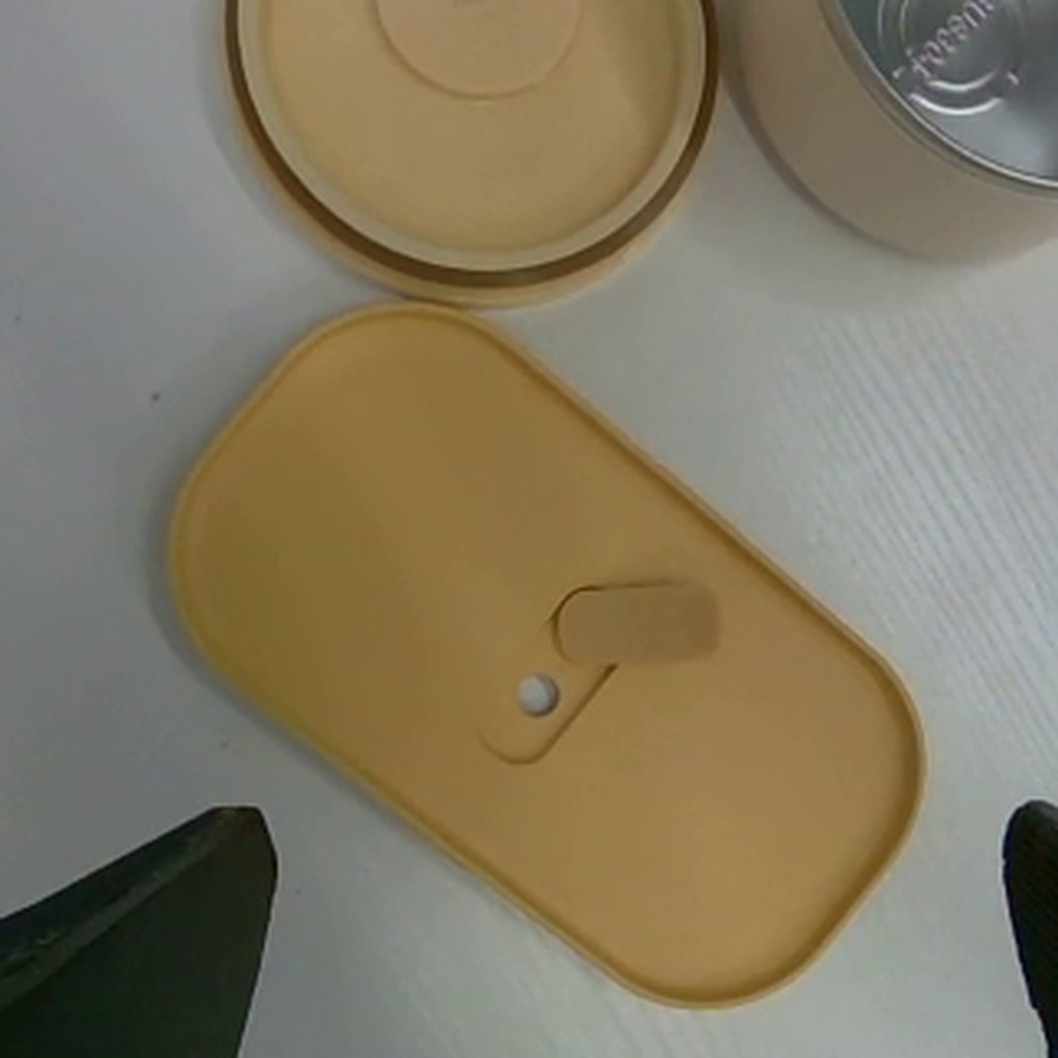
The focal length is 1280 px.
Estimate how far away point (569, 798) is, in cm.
30.7
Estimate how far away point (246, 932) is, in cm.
14.2
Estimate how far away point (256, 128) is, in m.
0.281
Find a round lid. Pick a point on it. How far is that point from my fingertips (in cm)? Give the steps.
Where the fingertips would meet: pixel (625, 839), depth ≈ 14.9 cm
Round lid: pixel (475, 70), depth ≈ 29.0 cm
Ahead = object depth - fingertip depth = 29.0 - 14.9 = 14.1 cm
Right of the fingertips ≈ -3.4 cm
Down from the fingertips ≈ -15.7 cm
Straight-line distance = √(ahead² + right² + down²) = √(14.1² + (-3.4)² + (-15.7)²) = 21.4 cm
